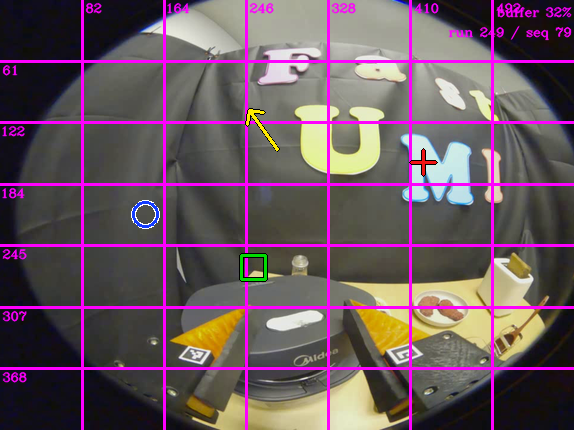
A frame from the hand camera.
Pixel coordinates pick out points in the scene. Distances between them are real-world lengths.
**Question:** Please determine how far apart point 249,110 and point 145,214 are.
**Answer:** approximately 66.1 cm

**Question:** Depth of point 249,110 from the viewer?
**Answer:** approximately 71.0 cm

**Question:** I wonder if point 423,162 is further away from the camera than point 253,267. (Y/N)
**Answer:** N

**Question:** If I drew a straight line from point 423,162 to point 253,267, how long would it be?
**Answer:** approximately 84.7 cm

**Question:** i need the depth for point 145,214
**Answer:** approximately 62.3 cm

